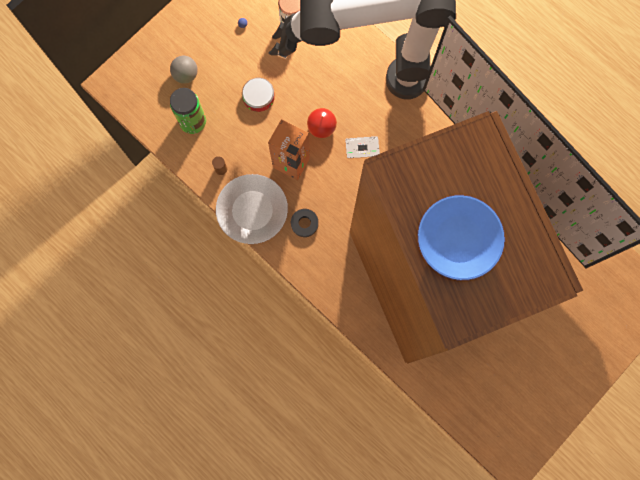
- depth of the box at x=289, y=149: 1.7 m
- depth at the card at x=362, y=147: 2.0 m
- sensor-to-plate at x=251, y=209 distance: 1.9 m
- distance from camera to the surface at x=532, y=362: 1.9 m
- depth order the surface at x=608, y=45 vs the surface at x=207, y=135 - farther: the surface at x=608, y=45
- distance from camera to the surface at x=281, y=170: 1.9 m
